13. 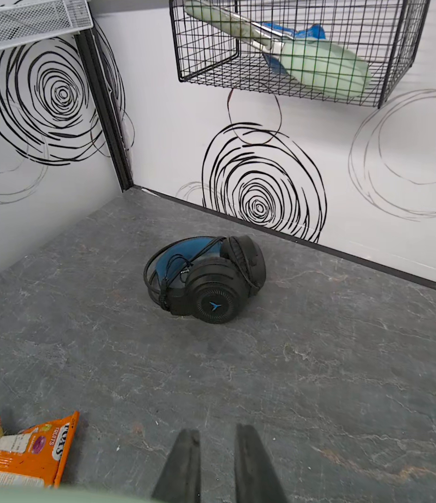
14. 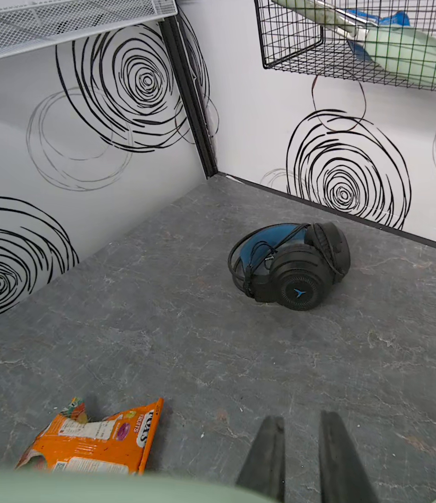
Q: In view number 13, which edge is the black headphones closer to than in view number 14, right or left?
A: left
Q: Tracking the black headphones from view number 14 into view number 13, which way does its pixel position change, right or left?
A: left
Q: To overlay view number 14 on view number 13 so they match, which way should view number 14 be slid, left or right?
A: left
